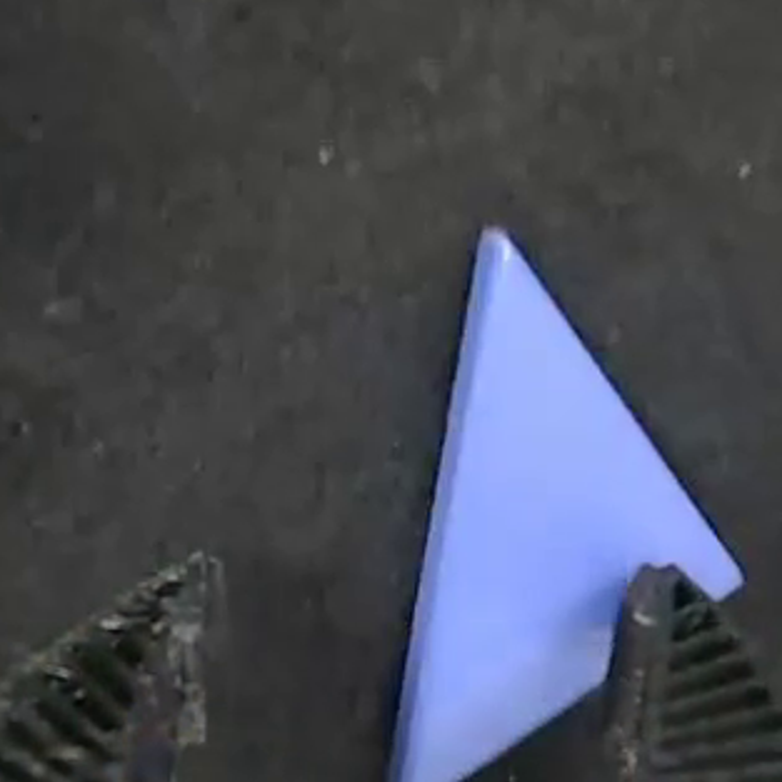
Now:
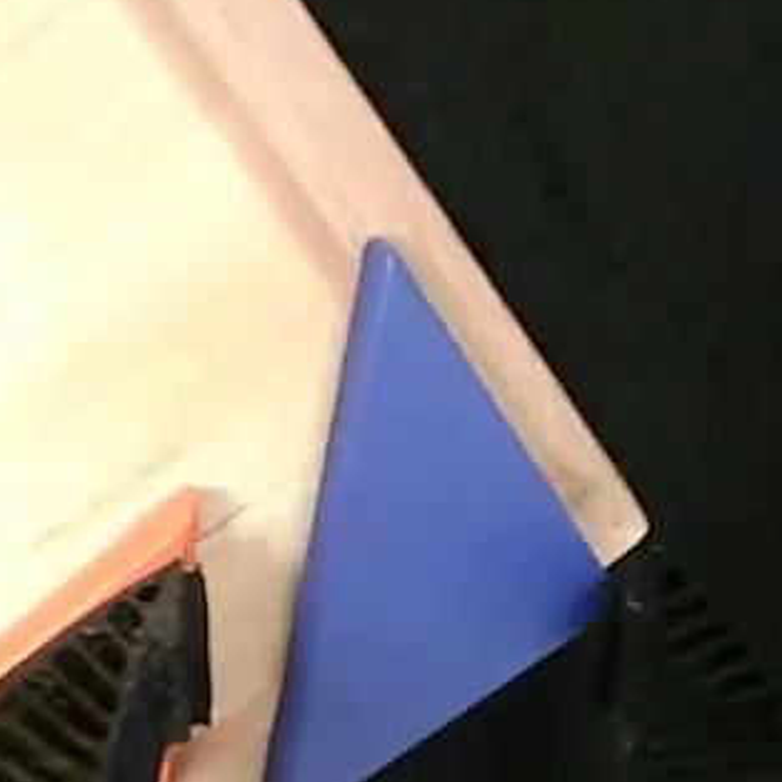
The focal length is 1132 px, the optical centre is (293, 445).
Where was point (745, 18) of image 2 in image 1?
out of view
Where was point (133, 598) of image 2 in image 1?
on the gripper
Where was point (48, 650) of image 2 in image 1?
on the gripper
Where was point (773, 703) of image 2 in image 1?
on the gripper
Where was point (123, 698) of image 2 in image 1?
on the gripper
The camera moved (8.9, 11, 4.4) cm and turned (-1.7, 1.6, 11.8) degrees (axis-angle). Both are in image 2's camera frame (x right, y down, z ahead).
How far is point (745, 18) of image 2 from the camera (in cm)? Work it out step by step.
In image 1: out of view, so can't triangulate
Depth ~ 12.8 cm
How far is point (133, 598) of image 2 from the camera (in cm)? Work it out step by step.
In image 1: it moves with the camera, so can't triangulate
Depth ~ 11.8 cm
